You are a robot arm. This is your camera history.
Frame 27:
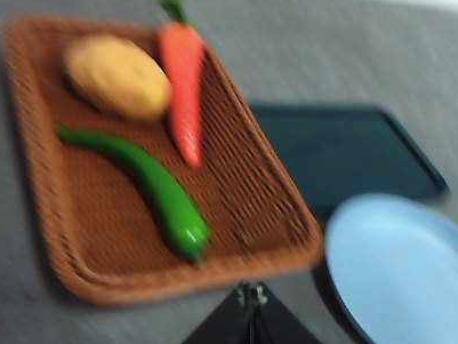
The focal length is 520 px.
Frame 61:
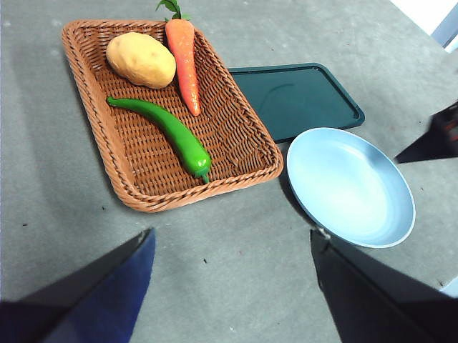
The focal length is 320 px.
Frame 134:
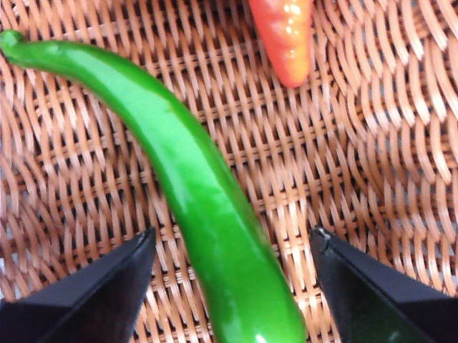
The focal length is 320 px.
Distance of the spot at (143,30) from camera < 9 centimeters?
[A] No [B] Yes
A
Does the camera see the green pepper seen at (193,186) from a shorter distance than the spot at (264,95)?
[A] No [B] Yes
B
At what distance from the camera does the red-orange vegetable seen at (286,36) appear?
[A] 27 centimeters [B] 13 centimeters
B
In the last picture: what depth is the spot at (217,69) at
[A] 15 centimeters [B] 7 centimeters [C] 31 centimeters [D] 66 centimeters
A
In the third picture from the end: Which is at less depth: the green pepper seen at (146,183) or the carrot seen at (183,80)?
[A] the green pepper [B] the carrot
A
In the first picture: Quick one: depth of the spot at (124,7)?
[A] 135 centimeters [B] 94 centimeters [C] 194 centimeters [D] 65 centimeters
D
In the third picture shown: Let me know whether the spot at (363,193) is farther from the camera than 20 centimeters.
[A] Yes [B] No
B
